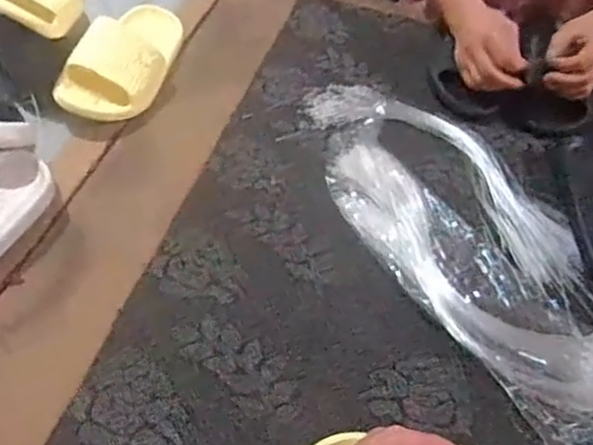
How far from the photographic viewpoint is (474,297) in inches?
28.10

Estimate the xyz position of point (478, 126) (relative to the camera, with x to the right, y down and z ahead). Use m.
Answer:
(0.244, -0.128, 0.937)

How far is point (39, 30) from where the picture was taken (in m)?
0.805

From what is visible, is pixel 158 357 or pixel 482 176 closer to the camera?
pixel 158 357

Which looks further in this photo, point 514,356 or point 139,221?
point 139,221

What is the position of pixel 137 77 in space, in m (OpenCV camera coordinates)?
(-0.193, -0.174, 0.834)

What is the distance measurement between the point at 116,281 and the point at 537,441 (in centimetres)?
43.0

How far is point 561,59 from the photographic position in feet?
2.881

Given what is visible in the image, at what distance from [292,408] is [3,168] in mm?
382

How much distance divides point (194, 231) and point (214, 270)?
58 mm

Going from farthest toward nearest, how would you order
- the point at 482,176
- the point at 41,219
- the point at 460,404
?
the point at 482,176, the point at 41,219, the point at 460,404

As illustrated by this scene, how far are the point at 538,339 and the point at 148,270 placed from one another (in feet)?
1.292

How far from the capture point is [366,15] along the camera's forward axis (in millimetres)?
1070

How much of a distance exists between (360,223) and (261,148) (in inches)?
6.44

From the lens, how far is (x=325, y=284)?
28.08 inches

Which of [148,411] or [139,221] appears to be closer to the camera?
[148,411]

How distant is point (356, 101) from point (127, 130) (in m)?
0.297

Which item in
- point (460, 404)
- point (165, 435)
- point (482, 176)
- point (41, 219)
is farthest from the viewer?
point (482, 176)

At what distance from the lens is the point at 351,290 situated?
70.8 centimetres

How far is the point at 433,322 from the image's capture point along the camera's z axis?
688 mm

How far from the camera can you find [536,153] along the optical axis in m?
0.902

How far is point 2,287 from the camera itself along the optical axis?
659 mm

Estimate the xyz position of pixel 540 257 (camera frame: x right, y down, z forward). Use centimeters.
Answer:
(27.0, 4.0, 76.6)
